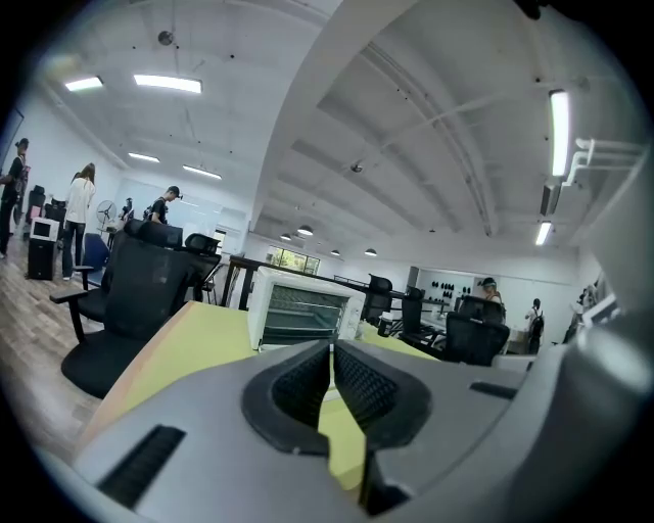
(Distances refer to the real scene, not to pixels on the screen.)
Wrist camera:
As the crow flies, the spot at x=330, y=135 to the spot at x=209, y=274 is 3.23 m.
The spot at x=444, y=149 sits 2.03 m from the camera.
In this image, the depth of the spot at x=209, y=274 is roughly 1.48 m.
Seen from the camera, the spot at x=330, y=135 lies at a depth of 2.58 m.
